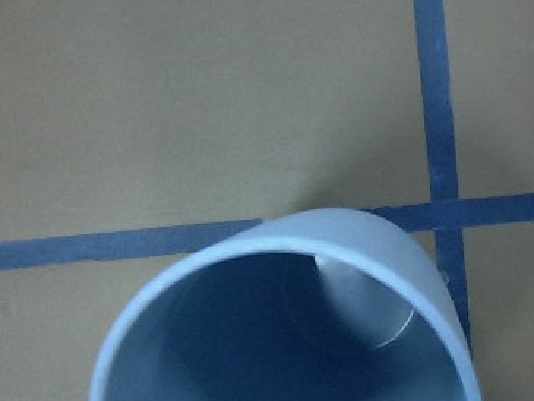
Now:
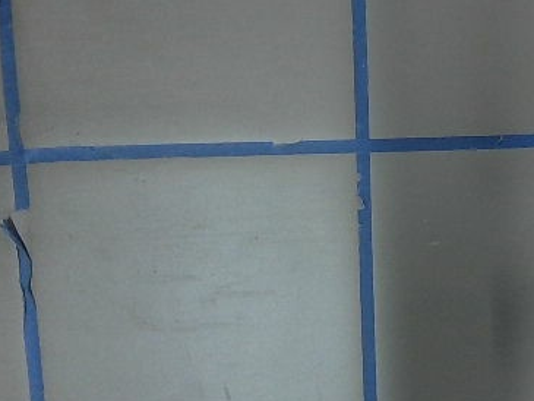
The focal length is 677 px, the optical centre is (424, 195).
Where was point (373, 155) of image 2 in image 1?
[471, 234]
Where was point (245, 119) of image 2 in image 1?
[201, 177]
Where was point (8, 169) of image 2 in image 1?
out of view
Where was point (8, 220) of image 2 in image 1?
out of view
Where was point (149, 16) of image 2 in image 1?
out of view
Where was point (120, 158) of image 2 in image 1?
out of view
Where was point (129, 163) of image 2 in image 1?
out of view
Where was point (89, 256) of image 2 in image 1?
out of view
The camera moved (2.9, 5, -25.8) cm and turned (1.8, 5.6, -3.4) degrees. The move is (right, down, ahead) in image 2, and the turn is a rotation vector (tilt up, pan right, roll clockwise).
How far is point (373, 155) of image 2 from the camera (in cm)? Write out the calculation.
Same point in image 1: (471, 234)
Lens distortion: small
With the camera's turn undone = (471, 234) rotated by (-1.8, -5.6, 3.4) degrees = (402, 256)
Shift in y = 256 − 155 = 101 px
Pixels from centre = 256 − 195 = 61 px
Depth = (focal length × move down − pixels from centre × move ahead) ÷ shift = (677 × 5 − 61 × (-25.8)) ÷ 101 = (3385 − (-1573.8)) ÷ 101 = 4958.8 ÷ 101 = 49.1 cm
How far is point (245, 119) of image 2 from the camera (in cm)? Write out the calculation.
Same point in image 1: (201, 177)
Lens distortion: small
With the camera's turn undone = (201, 177) rotated by (-1.8, -5.6, 3.4) degrees = (126, 182)
Shift in x = 126 − 245 = -119 px
Pixels from centre = 126 − 424 = -298 px
Depth = (focal length × move right − pixels from centre × move ahead) ÷ shift = (677 × 2.9 − (-298) × (-25.8)) ÷ (-119) = (1963.3 − 7688.4) ÷ (-119) = -5725.1 ÷ (-119) = 48.1 cm
